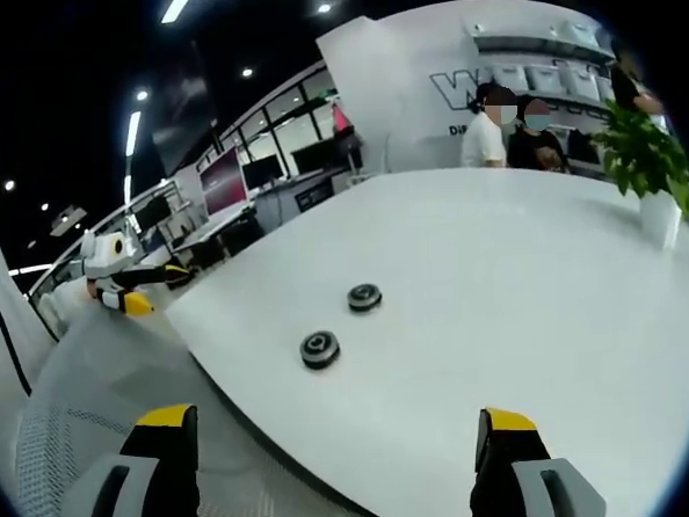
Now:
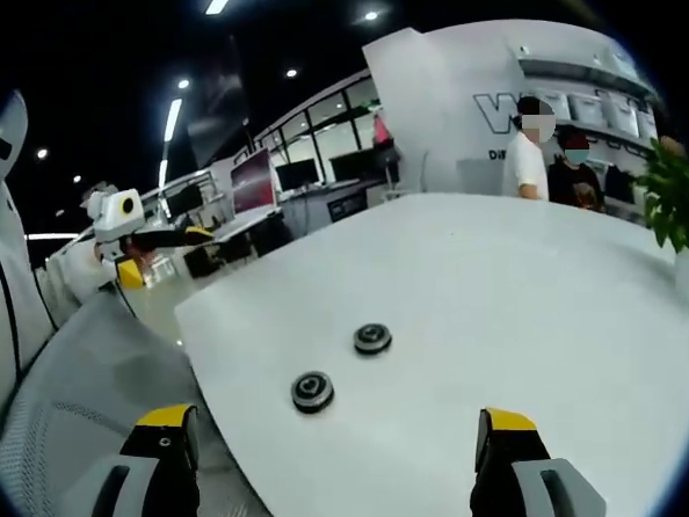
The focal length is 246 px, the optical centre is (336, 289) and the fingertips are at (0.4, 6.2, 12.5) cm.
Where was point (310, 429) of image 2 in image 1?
[322, 383]
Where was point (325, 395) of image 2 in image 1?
[331, 350]
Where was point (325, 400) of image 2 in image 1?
[332, 355]
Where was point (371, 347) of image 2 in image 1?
[364, 303]
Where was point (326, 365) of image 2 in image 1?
[328, 324]
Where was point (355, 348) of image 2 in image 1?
[350, 306]
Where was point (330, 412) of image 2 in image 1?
[337, 366]
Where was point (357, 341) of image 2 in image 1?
[351, 300]
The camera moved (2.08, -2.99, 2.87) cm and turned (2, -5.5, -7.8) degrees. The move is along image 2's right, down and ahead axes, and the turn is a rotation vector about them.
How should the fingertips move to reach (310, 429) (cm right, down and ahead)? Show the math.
Match in image 1: (322, 383)
Lens distortion: too large to triangulate
Depth by eye ≈ 20.0 cm
Right of the camera ≈ -2.4 cm
Down from the camera ≈ 13.0 cm
From the fingertips = (right, down, depth) - fingertips = (-2.4, 13.0, 20.0) - (0.4, 6.2, 12.5) = (-2.8, 6.8, 7.5) cm
Is that point where the fingertips would close? no
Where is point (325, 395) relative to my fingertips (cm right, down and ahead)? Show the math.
Match in image 1: (331, 350)
Lens distortion: too large to triangulate
Depth by eye ≈ 21.2 cm
Right of the camera ≈ -1.0 cm
Down from the camera ≈ 9.8 cm
From the fingertips = (right, down, depth) - fingertips = (-1.0, 9.8, 21.2) - (0.4, 6.2, 12.5) = (-1.4, 3.6, 8.7) cm
Is that point where the fingertips would close? no
